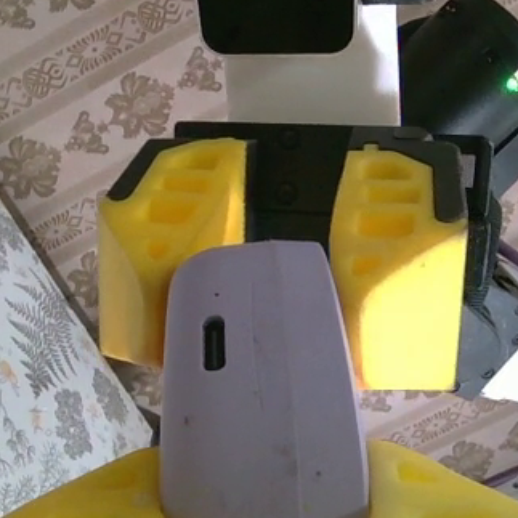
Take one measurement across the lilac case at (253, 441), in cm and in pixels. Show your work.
True span ~ 2.4 cm
Opposite edges: (161, 441), (364, 441)
Span in pixels = 364 - 161 = 203 px
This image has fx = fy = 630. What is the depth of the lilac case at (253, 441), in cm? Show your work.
Depth = focal length * true span / span in pixels = 630 * 2.4 / 203 = 7.4 cm
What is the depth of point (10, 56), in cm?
62.3
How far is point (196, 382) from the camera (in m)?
0.079
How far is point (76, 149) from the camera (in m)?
0.651
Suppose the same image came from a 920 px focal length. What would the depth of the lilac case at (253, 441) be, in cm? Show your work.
Depth = focal length * true span / span in pixels = 920 * 2.4 / 203 = 10.9 cm
